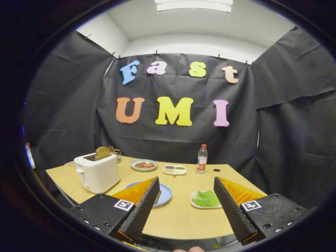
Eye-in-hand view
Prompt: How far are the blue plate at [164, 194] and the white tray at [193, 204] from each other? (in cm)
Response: Estimated: 13.3 cm.

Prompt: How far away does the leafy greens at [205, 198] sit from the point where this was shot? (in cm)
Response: Its depth is about 35.4 cm.

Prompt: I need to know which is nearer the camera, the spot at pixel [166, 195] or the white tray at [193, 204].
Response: The nearer one is the white tray at [193, 204].

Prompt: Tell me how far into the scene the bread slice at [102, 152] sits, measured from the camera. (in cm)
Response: The camera is 42.1 cm from the bread slice at [102, 152].

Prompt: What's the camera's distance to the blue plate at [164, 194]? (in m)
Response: 0.399 m or so.

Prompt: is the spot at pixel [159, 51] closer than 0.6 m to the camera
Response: no

